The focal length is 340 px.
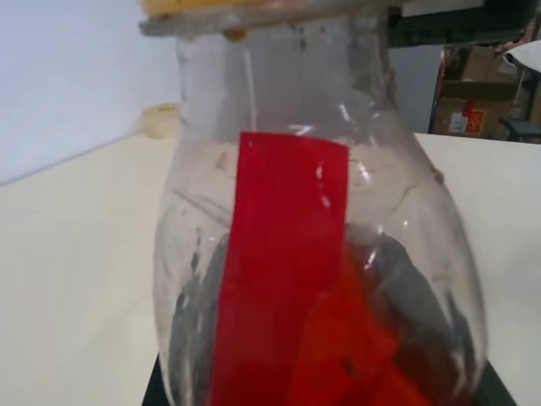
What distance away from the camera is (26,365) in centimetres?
24.1

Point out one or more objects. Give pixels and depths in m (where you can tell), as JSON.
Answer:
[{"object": "drink", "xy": [363, 347], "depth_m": 0.048}, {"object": "bottle", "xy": [317, 280]}]

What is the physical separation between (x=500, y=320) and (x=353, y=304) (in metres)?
0.248

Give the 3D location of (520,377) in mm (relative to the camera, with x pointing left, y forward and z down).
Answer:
(-155, 204, 108)

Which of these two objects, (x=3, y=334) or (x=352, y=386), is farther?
(x=3, y=334)

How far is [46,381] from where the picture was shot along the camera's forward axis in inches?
9.02

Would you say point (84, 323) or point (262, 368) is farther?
point (84, 323)

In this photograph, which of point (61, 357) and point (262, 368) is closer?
point (262, 368)

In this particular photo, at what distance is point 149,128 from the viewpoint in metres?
0.733

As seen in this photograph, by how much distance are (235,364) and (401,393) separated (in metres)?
0.025

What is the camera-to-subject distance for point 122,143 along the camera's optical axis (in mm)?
662

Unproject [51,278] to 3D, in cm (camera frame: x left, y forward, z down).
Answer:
(21.7, 32.5, 7.3)

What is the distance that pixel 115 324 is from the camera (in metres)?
0.269

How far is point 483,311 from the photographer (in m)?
0.229

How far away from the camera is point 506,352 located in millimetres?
218

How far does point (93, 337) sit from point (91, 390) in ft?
0.152

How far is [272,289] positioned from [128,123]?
81.2cm

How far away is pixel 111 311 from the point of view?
281mm
